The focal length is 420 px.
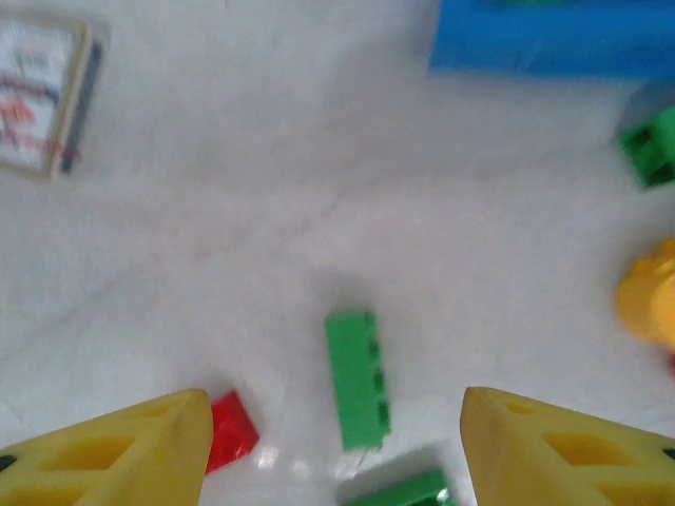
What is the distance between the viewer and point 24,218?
0.25m

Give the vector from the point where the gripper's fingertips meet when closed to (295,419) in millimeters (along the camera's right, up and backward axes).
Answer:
(-21, -56, -135)

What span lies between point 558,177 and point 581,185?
0.040 ft

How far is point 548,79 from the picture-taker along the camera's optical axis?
0.21 m

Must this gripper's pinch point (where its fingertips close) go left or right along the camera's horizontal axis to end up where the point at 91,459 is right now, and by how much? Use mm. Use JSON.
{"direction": "left", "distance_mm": 42}

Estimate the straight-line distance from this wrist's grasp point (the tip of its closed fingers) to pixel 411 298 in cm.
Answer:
13.5

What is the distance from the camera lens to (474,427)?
0.09 m

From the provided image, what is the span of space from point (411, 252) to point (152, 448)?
17.4 centimetres

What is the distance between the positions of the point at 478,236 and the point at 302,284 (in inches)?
3.82

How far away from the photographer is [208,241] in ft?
0.77

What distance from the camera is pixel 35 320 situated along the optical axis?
0.25 metres

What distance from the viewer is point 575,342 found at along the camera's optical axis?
0.21m

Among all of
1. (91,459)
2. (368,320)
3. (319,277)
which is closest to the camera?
(91,459)

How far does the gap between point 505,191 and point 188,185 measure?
17.4 cm

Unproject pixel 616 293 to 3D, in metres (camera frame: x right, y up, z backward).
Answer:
(0.144, -0.020, -0.207)

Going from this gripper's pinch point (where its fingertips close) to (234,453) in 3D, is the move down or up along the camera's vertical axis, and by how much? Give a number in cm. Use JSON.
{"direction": "down", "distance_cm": 6.9}

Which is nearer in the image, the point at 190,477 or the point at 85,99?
the point at 190,477

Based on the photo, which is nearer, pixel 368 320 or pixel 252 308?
pixel 368 320

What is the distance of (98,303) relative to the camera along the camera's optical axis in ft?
0.80

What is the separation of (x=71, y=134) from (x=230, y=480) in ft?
0.71

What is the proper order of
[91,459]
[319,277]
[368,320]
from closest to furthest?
[91,459] < [368,320] < [319,277]

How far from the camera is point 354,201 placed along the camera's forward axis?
0.738 ft

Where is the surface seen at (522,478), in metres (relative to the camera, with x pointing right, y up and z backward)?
(0.030, -0.036, -0.065)

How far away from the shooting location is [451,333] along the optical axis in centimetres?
21.8

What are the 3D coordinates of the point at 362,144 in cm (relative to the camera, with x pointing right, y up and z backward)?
(1.7, 5.9, -22.5)

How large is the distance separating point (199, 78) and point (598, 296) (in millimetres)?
246

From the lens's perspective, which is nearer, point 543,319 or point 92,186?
point 543,319
